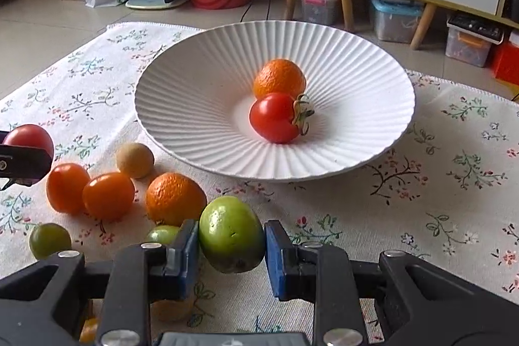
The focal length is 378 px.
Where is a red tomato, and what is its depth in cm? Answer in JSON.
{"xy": [275, 118], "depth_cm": 25.1}
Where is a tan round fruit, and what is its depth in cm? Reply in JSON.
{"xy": [134, 159], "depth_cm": 24.9}
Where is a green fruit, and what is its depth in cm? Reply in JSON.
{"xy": [232, 240], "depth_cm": 12.7}
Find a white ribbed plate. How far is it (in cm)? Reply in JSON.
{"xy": [194, 102], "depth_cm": 29.1}
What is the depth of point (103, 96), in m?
0.346
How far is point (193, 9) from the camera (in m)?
1.363
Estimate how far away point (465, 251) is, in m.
0.192
